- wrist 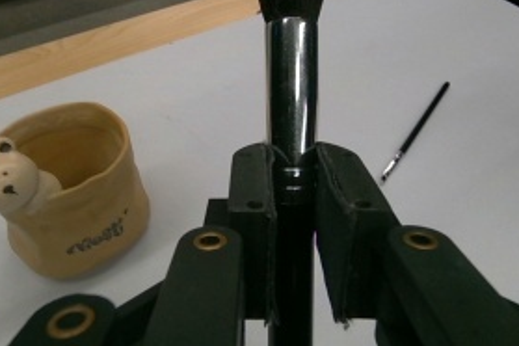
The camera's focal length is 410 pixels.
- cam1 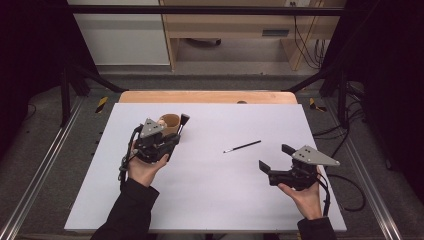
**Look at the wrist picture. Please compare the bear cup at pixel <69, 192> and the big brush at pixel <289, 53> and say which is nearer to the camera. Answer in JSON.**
{"estimate": "big brush"}

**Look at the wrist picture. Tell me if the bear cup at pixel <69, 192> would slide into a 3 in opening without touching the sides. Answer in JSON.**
{"estimate": false}

